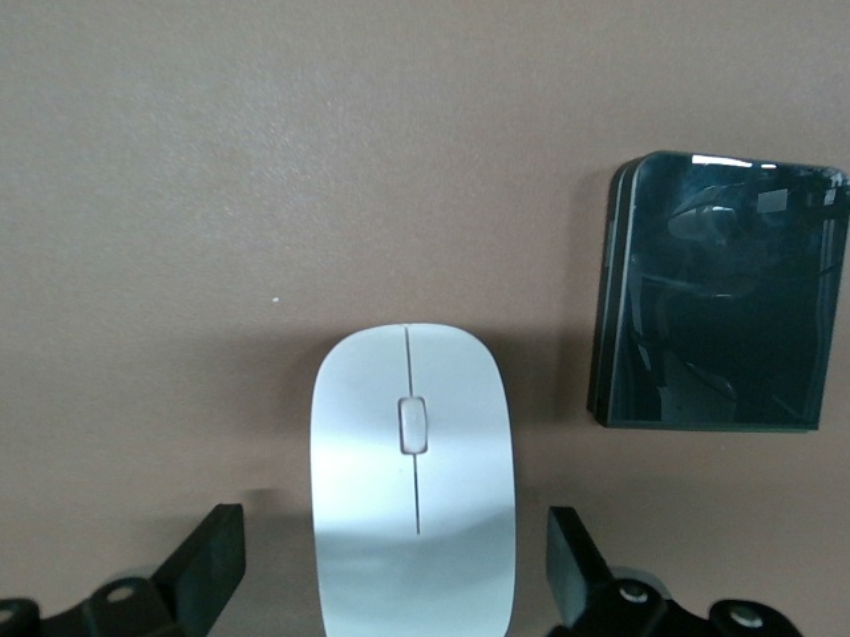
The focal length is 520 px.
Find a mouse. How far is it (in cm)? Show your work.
Location: (412, 450)
Edges: (311, 480), (513, 480)
Apparent span = 513 − 311 = 202 px
Physical span ≈ 5.8 cm
Depth = focal length × physical span / apparent span = 520 × 5.8 / 202 = 14.9 cm
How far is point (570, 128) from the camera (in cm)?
15.8
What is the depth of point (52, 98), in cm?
14.0
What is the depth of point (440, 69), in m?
0.152
